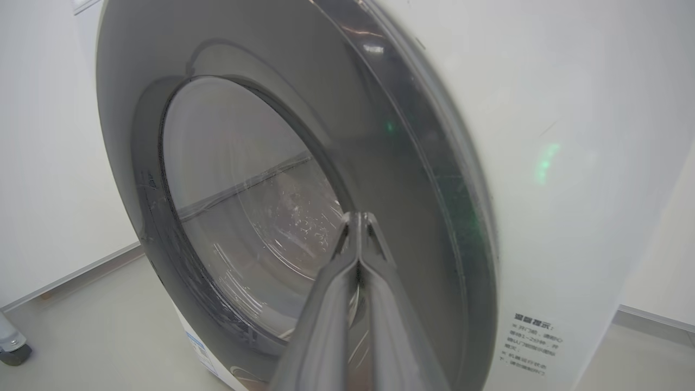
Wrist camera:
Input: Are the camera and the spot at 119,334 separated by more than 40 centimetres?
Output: Yes
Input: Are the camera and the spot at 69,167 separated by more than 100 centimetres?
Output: No
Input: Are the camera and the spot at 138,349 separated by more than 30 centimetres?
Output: Yes
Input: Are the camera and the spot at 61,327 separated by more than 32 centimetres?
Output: Yes
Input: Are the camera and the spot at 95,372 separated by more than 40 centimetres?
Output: Yes
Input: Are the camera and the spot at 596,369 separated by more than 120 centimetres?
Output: No
